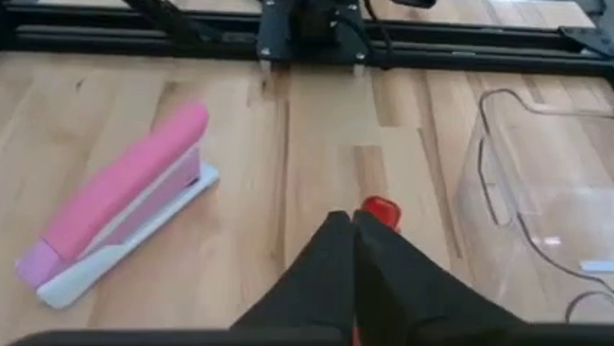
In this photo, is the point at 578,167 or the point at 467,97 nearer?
the point at 578,167

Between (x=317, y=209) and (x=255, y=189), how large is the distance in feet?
0.19

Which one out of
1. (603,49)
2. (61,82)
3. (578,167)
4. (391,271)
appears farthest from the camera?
(603,49)

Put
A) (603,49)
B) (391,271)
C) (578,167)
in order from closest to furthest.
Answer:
(391,271), (578,167), (603,49)

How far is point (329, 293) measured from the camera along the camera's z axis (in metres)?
0.07

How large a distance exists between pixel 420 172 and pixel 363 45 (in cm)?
17.6

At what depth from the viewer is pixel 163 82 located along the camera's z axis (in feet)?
1.68

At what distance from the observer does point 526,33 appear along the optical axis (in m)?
0.59

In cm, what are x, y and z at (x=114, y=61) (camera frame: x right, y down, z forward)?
(-22.1, -12.8, 53.1)

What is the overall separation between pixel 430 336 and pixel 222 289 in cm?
31.8

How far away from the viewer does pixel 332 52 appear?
1.729ft

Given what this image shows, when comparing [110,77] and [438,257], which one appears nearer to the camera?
[438,257]

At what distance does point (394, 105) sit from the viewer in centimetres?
50.7

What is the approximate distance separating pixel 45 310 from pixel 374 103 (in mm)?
357

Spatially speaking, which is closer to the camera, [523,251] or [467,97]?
[523,251]

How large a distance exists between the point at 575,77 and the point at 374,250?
1.928ft

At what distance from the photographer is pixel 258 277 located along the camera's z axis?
0.37 meters

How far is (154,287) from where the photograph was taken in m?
0.36

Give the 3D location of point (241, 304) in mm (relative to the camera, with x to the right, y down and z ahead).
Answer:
(-49, 98, 352)

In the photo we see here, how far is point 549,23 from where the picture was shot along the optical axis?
24.91 inches

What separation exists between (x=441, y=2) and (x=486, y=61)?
0.500ft

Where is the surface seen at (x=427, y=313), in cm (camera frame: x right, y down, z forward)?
(1.6, 1.9, 6.3)

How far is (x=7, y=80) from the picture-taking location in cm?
50.1
